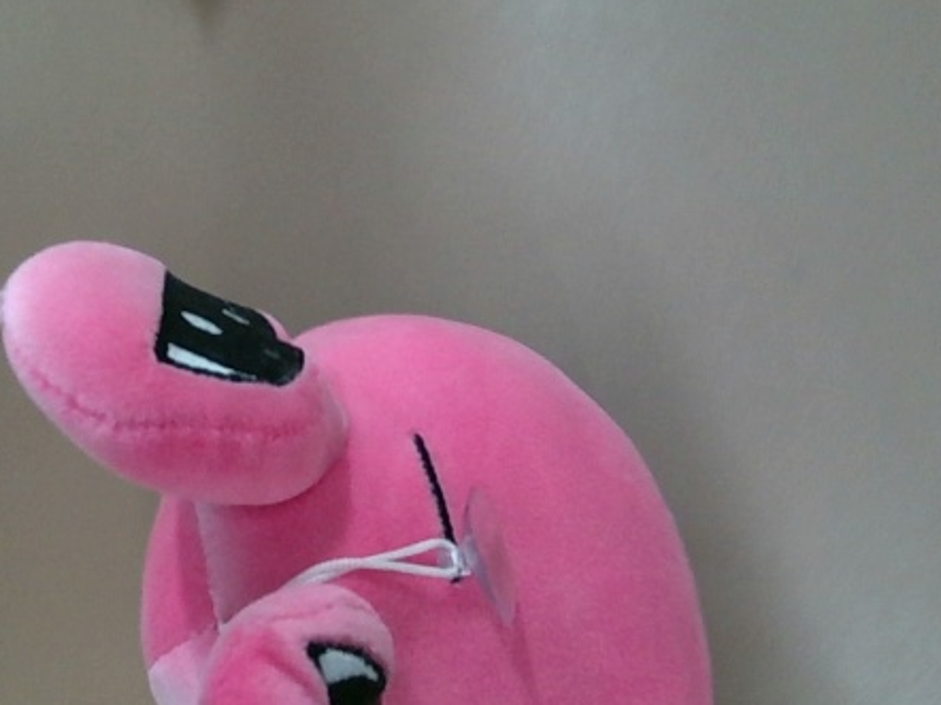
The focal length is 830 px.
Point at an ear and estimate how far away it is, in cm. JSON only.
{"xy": [169, 380], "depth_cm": 15.5}
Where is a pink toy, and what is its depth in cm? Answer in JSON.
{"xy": [405, 507], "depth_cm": 20.1}
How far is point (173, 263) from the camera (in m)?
0.435
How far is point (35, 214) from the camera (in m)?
0.487
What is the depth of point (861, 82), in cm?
31.8
